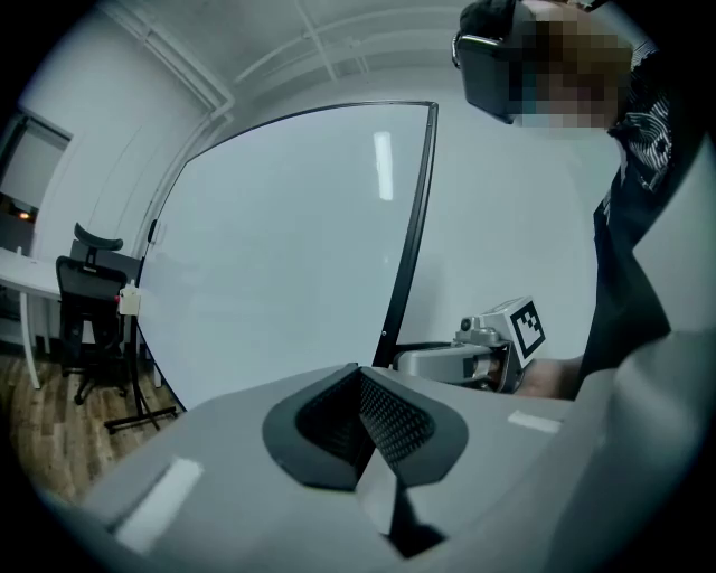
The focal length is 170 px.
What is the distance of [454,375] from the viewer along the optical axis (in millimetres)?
149

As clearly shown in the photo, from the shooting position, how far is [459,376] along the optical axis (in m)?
0.150

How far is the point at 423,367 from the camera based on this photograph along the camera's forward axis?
0.145m

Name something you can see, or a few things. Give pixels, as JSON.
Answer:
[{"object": "black office chair", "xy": [84, 302]}, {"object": "whiteboard", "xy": [279, 247]}]
